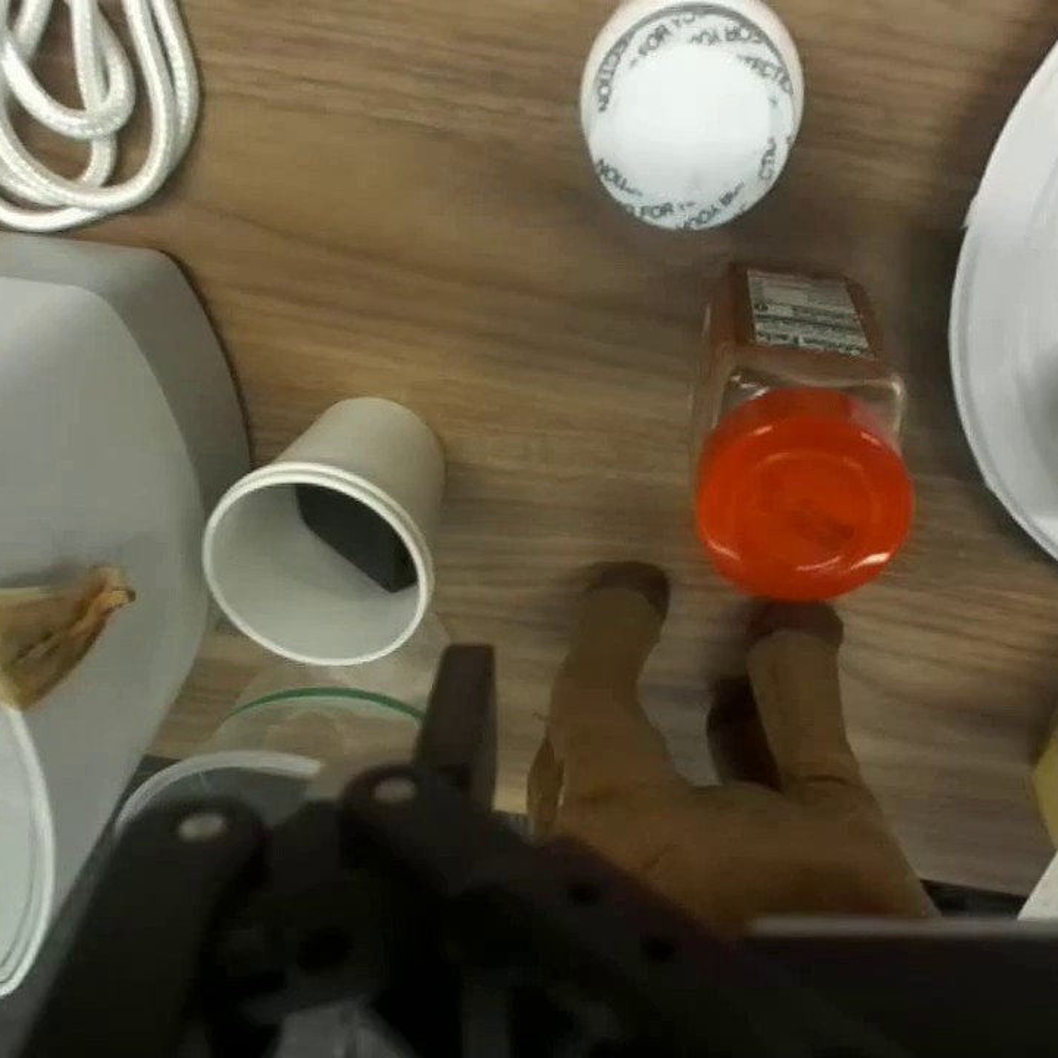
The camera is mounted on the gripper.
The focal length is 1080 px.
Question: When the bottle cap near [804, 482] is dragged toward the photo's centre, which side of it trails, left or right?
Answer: right

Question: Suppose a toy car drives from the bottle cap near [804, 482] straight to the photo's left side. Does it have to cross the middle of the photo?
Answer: yes

